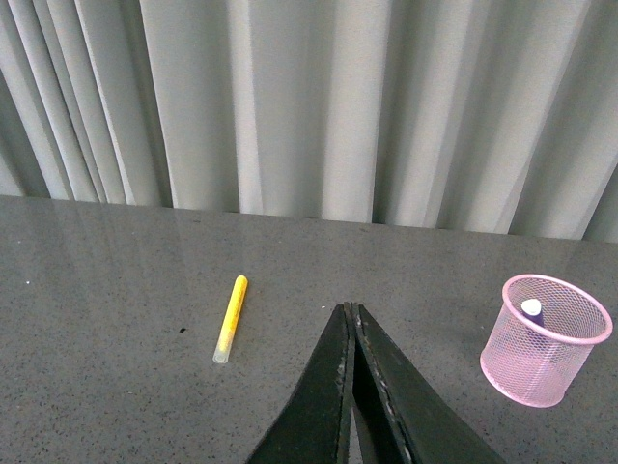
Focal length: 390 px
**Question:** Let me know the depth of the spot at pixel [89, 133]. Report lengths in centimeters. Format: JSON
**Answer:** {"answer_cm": 60.2}

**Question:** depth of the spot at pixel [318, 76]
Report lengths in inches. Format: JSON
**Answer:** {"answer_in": 22.7}

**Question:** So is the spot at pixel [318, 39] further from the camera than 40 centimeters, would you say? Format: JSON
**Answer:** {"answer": true}

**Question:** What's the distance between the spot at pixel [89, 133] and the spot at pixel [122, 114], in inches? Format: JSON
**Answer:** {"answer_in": 2.5}

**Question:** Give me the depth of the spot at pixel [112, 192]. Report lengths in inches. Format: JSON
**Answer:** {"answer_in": 26.5}

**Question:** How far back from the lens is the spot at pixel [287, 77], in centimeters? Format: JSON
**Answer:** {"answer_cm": 56.0}

